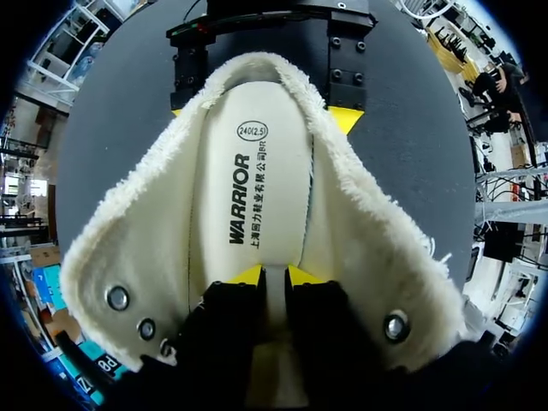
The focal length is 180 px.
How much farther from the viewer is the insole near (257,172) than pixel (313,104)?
approximately 0.023 metres

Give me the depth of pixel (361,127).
approximately 0.116 metres

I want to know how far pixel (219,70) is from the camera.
approximately 0.075 metres

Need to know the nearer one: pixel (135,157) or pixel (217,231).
pixel (217,231)

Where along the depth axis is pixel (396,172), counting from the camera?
approximately 0.113 metres

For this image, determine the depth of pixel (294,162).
approximately 0.092 metres

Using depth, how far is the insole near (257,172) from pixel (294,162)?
approximately 0.020 metres

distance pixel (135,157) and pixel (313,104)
approximately 0.157 metres

